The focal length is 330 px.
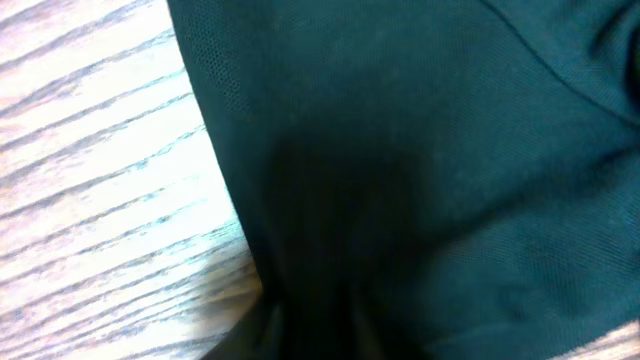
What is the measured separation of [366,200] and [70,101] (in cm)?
9.3

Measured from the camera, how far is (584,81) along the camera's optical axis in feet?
0.32

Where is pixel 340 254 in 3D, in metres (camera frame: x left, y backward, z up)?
(-0.007, -0.097, -0.023)

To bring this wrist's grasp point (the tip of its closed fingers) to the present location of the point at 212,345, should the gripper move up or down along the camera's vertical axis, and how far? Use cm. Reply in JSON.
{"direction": "down", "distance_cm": 1.8}

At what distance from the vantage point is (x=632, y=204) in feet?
0.31

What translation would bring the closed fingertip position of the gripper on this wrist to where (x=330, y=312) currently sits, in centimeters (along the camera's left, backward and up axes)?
(-0.4, -0.1, -0.5)

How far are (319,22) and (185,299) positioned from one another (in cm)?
9.3

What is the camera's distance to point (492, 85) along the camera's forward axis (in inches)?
3.81

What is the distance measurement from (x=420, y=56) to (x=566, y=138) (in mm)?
51

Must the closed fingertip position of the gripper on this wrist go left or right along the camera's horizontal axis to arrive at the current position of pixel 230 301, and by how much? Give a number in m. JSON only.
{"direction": "left", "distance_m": 0.027}

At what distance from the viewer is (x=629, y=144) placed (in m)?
0.10

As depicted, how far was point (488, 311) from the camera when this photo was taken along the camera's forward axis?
0.322ft

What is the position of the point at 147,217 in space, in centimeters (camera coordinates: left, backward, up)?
(5.2, -9.9, -1.2)

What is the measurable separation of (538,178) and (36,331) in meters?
0.16

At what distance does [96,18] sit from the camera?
0.310 feet

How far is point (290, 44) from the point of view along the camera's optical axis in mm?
92

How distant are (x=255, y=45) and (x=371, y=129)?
4.1 centimetres

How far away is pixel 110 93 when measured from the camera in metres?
0.10

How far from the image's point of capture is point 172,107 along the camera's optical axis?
0.10 metres

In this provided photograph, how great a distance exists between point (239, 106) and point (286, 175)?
24 mm

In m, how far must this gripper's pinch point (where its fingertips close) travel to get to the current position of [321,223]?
0.02

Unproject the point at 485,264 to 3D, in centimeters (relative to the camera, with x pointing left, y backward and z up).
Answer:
(-5.1, -9.7, -2.6)
